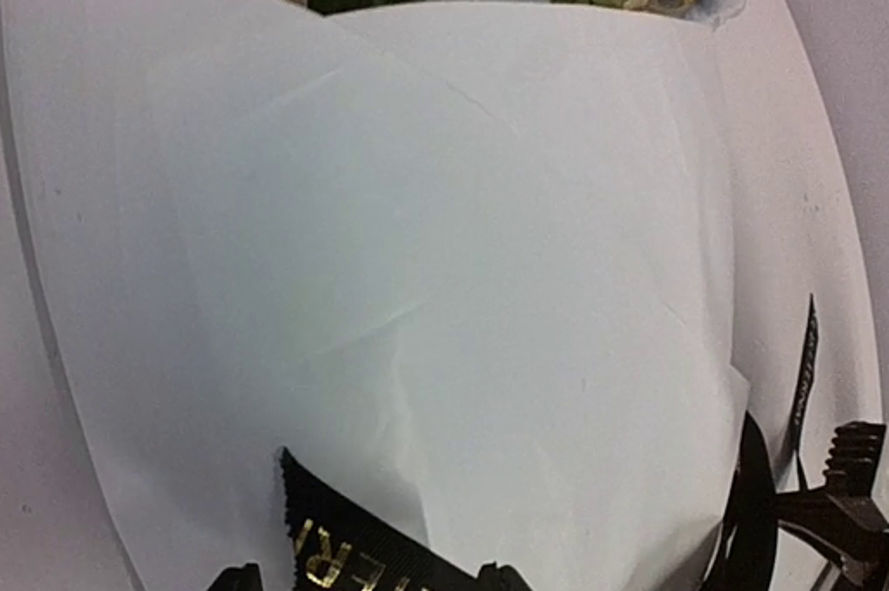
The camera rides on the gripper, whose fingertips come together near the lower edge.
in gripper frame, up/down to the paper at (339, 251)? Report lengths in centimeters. Up 4.2 cm.
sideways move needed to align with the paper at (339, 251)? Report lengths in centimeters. Left 0.8 cm.
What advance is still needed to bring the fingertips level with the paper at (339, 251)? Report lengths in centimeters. 5.2 cm.
